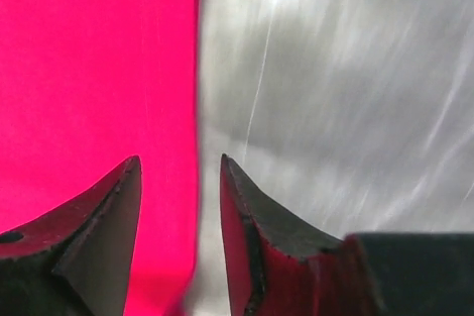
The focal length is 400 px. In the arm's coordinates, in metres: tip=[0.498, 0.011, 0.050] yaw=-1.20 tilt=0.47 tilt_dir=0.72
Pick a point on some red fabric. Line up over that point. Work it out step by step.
Red fabric: at (27, 65)
Where the gripper would land: (194, 128)
Offset right in the picture ≈ -0.075 m
Offset up in the picture ≈ 0.026 m
Picture right, in the arm's axes = (cos(yaw), sin(yaw)) = (cos(-1.20), sin(-1.20)) = (0.362, -0.932)
Picture up, in the arm's axes = (-sin(yaw), cos(yaw)) = (0.932, 0.362)
Move = offset right × picture right + offset up × picture up = -0.075 × (0.362, -0.932) + 0.026 × (0.932, 0.362) = (-0.003, 0.079) m
New position = tip + move = (0.498, 0.011) + (-0.003, 0.079) = (0.495, 0.090) m
Distance to move = √((-0.003)² + 0.079²) = 0.079 m
Lined up before the move (within 0.02 m)? 0.079 ≥ 0.02, so no
